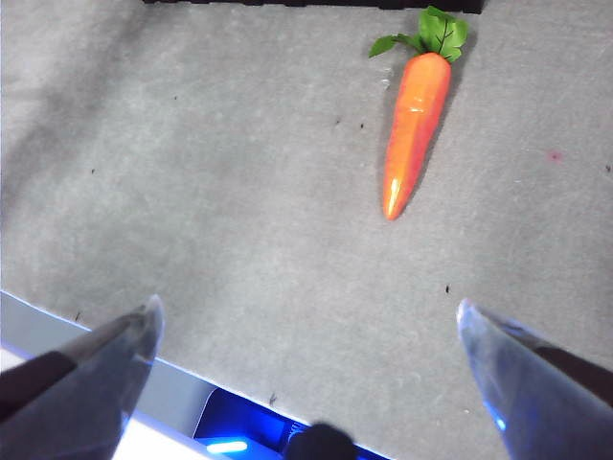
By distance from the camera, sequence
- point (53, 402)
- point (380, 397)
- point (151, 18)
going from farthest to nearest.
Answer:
point (151, 18), point (380, 397), point (53, 402)

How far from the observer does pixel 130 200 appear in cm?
43.7

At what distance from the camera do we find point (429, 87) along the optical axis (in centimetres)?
34.3

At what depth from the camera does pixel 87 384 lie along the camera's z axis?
93mm

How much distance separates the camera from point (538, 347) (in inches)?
4.03

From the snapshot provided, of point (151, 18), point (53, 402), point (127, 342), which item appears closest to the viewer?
point (53, 402)

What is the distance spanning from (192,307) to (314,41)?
0.925 ft

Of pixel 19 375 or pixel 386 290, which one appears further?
pixel 386 290

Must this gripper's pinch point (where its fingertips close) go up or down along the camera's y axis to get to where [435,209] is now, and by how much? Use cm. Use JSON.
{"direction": "up", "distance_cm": 4.1}

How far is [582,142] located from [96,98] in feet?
1.609

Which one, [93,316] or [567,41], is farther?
[93,316]

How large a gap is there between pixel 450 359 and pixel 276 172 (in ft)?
0.710

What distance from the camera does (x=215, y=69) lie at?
457 millimetres

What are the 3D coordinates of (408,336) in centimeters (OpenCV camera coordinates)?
(7.1, 8.2, 32.5)

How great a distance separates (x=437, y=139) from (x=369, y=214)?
0.086m

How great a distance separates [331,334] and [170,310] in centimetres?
15.0

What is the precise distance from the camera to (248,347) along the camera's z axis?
0.358 meters

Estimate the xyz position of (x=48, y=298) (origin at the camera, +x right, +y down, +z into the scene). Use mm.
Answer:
(-264, 70, 431)

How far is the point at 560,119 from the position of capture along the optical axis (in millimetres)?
340

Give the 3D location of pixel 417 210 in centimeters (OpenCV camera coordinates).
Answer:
(8.4, -1.5, 35.2)

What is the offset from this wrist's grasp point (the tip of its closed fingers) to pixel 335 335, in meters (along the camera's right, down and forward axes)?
(0.017, 0.059, 0.207)

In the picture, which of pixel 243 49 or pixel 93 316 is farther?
pixel 243 49

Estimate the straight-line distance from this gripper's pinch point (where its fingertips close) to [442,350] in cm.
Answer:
21.4

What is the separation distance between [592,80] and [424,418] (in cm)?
29.1

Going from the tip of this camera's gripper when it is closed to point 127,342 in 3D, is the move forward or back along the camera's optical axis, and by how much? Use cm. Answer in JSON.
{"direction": "back", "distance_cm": 2.6}

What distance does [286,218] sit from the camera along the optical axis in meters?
0.382

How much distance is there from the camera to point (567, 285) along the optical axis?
305mm
